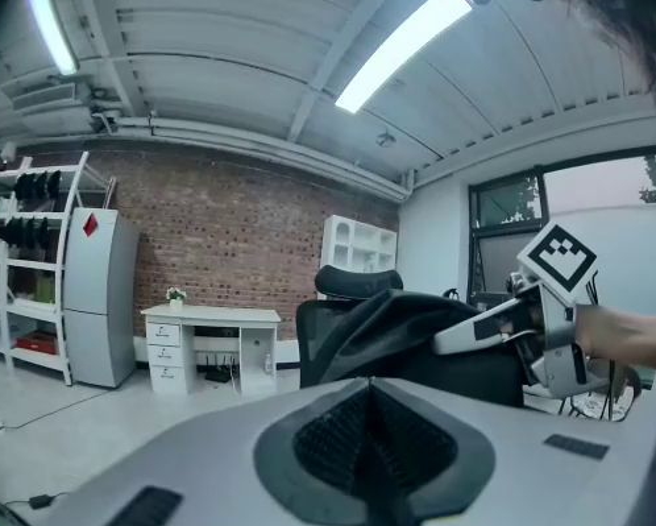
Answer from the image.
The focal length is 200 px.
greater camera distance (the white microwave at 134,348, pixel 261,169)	no white microwave visible
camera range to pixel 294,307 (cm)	235
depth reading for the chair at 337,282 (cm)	80
